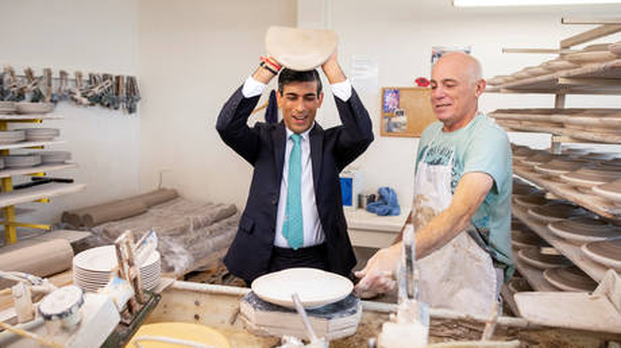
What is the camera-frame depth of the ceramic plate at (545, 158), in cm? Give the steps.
Opposite edges: (524, 163), (560, 154)
Physical span parallel to the image plane ~ 25.0 cm
Span in pixels = sqrt((560 - 524)**2 + (163 - 154)**2) = 37 px
Focal length ~ 450 px
Depth = focal length * physical span / span in pixels = 450 * 25.0 / 37 = 304.1 cm
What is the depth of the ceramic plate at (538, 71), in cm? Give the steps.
Opposite edges: (526, 72), (548, 70)
Physical span parallel to the image plane ~ 13.9 cm
Span in pixels = sqrt((548 - 526)**2 + (72 - 70)**2) = 22 px
Depth = focal length * physical span / span in pixels = 450 * 13.9 / 22 = 284.3 cm
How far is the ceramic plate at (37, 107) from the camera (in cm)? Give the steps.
Opposite edges: (16, 108), (54, 108)
Physical span parallel to the image plane ~ 27.2 cm
Span in pixels = 54 - 16 = 38 px
Depth = focal length * physical span / span in pixels = 450 * 27.2 / 38 = 322.1 cm
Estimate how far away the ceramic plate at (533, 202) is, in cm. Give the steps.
Opposite edges: (513, 202), (549, 200)
Physical span parallel to the image plane ~ 24.2 cm
Span in pixels = sqrt((549 - 513)**2 + (202 - 200)**2) = 36 px
Depth = focal length * physical span / span in pixels = 450 * 24.2 / 36 = 302.5 cm
